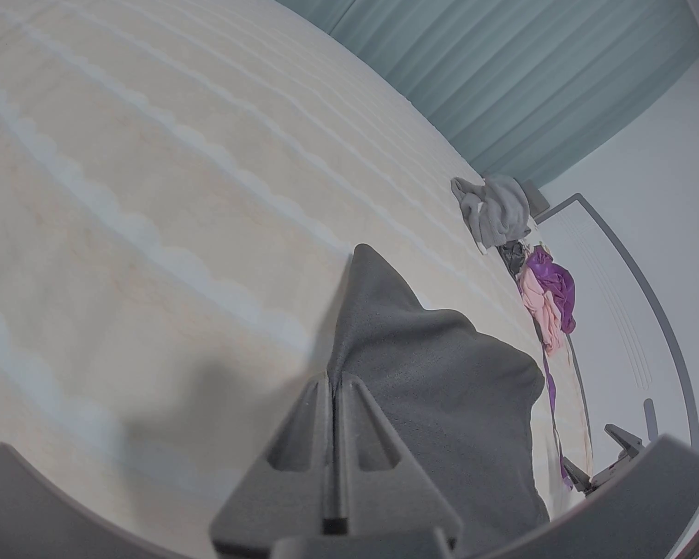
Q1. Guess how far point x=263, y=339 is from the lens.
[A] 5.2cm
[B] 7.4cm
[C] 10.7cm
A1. [C]

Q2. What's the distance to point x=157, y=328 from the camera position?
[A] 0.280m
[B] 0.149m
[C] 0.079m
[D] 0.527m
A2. [C]

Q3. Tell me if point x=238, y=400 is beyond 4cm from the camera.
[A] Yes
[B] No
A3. [A]

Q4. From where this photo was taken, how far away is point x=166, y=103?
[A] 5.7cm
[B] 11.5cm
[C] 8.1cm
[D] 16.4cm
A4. [B]

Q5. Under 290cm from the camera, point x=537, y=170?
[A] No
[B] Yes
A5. [B]

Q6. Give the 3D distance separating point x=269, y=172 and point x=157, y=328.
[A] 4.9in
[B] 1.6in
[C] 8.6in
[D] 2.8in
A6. [A]

